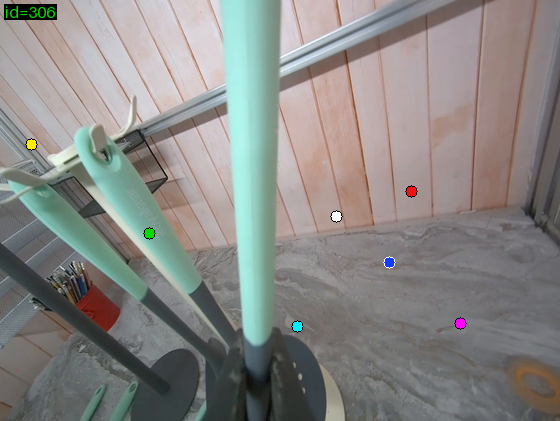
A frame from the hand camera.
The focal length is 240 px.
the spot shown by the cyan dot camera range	455 millimetres
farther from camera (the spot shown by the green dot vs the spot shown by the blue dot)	The spot shown by the blue dot
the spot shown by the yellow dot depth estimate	657 millimetres
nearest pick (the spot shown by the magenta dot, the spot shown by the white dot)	The spot shown by the magenta dot
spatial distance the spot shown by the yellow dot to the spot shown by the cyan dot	918 millimetres
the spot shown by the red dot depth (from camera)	536 millimetres
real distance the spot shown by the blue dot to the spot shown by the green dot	475 millimetres
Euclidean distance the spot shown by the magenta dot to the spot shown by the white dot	301 millimetres
